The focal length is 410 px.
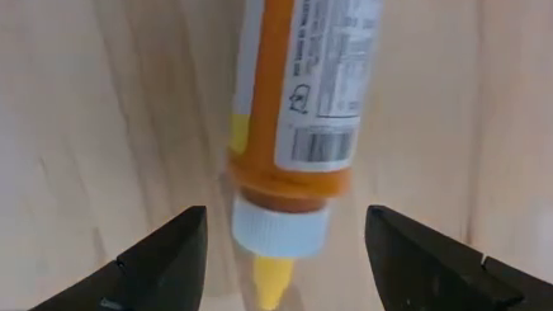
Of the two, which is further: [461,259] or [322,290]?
[322,290]

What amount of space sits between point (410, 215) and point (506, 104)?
1.80 inches

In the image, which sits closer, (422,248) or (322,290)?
(422,248)

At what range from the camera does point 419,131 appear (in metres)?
0.13

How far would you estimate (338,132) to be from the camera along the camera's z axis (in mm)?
100

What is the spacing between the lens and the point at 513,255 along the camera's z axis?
0.15m

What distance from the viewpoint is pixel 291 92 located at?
0.312ft

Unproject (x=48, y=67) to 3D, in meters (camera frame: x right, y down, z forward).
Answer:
(-0.067, -0.026, 0.119)

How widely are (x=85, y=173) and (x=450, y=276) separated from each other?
107 millimetres

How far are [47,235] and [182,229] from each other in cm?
7.2

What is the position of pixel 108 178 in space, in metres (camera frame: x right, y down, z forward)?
(-0.054, 0.007, 0.129)

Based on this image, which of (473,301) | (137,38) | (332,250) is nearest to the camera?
(473,301)

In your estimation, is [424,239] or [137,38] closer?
[424,239]

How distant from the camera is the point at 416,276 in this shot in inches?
3.45

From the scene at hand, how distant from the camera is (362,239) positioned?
0.14 metres

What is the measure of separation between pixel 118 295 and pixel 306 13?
6.7 cm

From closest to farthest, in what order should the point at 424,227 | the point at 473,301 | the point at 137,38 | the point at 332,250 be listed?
1. the point at 473,301
2. the point at 424,227
3. the point at 137,38
4. the point at 332,250

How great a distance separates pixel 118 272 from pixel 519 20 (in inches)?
5.04

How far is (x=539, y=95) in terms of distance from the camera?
132mm

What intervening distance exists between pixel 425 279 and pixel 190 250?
4.8cm

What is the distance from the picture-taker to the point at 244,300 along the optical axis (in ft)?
0.48

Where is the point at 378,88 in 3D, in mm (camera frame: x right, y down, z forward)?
(31, -20, 128)

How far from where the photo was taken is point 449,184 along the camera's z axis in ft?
0.45
